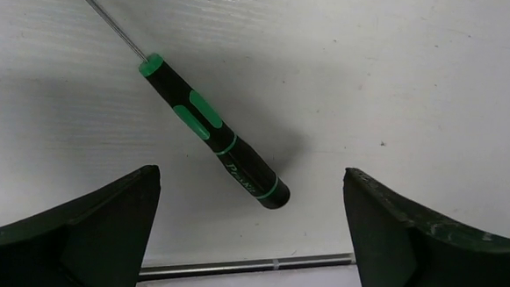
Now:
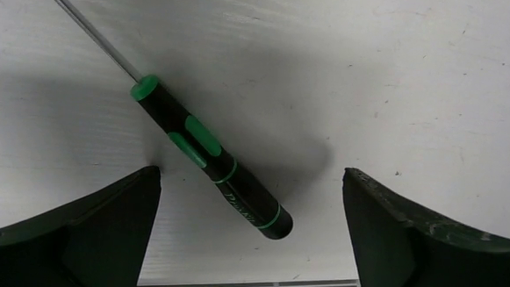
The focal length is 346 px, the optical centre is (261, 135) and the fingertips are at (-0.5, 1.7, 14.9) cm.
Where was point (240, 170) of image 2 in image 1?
[240, 142]
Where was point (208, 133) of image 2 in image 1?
[209, 108]
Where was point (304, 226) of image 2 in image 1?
[300, 199]
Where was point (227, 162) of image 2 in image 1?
[228, 134]
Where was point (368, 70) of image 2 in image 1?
[350, 44]
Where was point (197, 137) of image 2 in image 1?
[200, 110]
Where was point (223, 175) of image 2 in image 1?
[224, 146]
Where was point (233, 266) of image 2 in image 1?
[234, 242]
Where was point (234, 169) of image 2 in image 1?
[235, 141]
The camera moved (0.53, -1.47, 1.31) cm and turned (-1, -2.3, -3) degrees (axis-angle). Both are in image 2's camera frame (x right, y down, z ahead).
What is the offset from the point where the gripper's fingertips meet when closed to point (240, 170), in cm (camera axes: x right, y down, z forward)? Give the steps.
Match in image 1: (240, 142)
Lens distortion: small
Without the rotation = (240, 142) rotated by (1, 2.3, 3) degrees = (254, 135)
Parallax in y = 135 − 170 = -35 px
Pixels from centre = 135 − 135 = 0 px
Depth = (focal length × move down − pixels from centre × move ahead) ÷ parallax = (346 × (-1.47) − 0 × 1.31) ÷ (-35) = (-508.62 − 0) ÷ (-35) = -508.62 ÷ (-35) = 14.5 cm
Right of the camera = (x − centre x) × depth ÷ focal length = (240 − 261) × 14.5 ÷ 346 = -0.9 cm
Down from the camera = (y − centre y) × depth ÷ focal length = (170 − 135) × 14.5 ÷ 346 = 1.5 cm
From the fingertips = (right, down, depth) − fingertips = (-0.9, 1.5, 14.5) − (-0.5, 1.7, 14.9) = (-0.4, -0.2, -0.4) cm
Between the fingers? yes
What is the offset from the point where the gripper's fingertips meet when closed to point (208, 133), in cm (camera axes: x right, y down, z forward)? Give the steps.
Match in image 1: (209, 108)
Lens distortion: small
Without the rotation = (209, 108) rotated by (1, 2.3, 3) degrees = (225, 100)
Parallax in y = 100 − 133 = -33 px
Pixels from centre = 100 − 135 = -35 px
Depth = (focal length × move down − pixels from centre × move ahead) ÷ parallax = (346 × (-1.47) − (-35) × 1.31) ÷ (-33) = (-508.62 − (-45.85)) ÷ (-33) = -462.77 ÷ (-33) = 14.0 cm
Right of the camera = (x − centre x) × depth ÷ focal length = (208 − 261) × 14.0 ÷ 346 = -2.1 cm
Down from the camera = (y − centre y) × depth ÷ focal length = (133 − 135) × 14.0 ÷ 346 = -0.1 cm
From the fingertips = (right, down, depth) − fingertips = (-2.1, -0.1, 14.0) − (-0.5, 1.7, 14.9) = (-1.6, -1.8, -0.9) cm
Between the fingers? no
